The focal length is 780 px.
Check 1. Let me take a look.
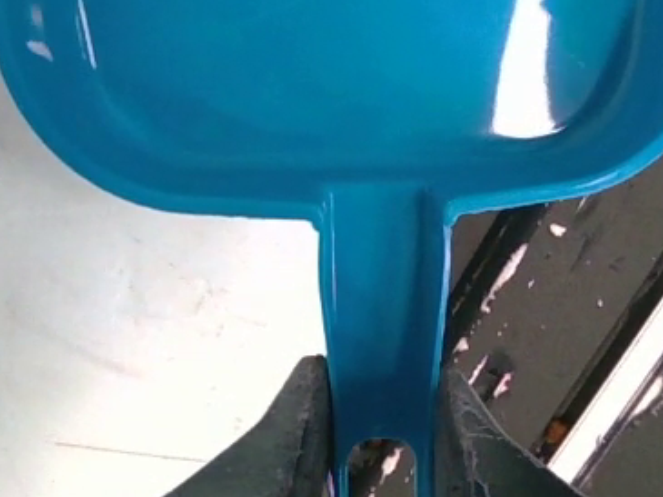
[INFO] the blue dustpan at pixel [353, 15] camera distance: 13.5cm.
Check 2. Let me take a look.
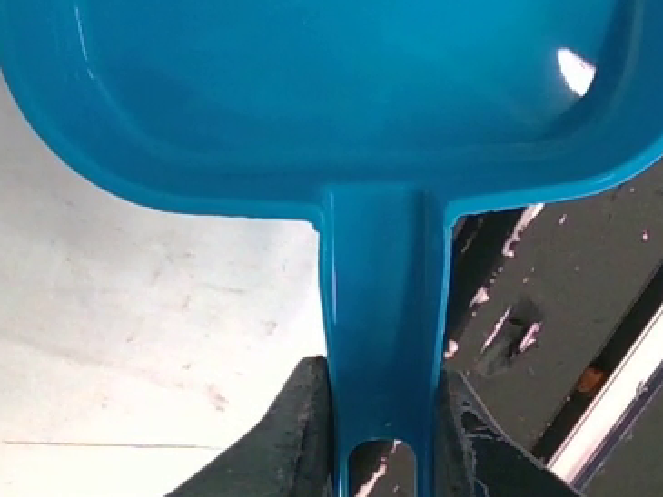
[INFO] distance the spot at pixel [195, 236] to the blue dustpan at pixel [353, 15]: 8.1cm.
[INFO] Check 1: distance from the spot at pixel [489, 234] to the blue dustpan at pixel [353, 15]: 11.6cm.
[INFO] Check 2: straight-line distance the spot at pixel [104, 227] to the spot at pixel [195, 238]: 2.2cm.
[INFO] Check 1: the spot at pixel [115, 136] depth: 13.3cm.
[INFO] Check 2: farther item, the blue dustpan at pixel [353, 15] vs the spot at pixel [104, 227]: The spot at pixel [104, 227].
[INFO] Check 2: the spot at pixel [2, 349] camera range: 21.2cm.
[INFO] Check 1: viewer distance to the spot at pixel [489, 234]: 23.6cm.
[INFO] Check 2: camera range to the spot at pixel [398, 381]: 12.9cm.
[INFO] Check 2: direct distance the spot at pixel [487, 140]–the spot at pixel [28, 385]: 14.6cm.
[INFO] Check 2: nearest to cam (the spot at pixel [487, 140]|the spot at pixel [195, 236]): The spot at pixel [487, 140].
